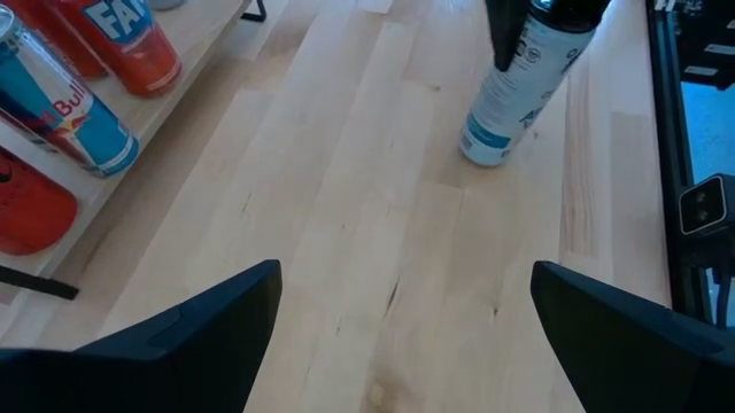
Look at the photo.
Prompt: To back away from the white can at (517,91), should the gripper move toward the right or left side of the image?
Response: left

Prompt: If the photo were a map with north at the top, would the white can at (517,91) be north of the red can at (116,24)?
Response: no

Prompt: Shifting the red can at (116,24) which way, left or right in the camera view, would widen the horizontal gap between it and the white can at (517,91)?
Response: left

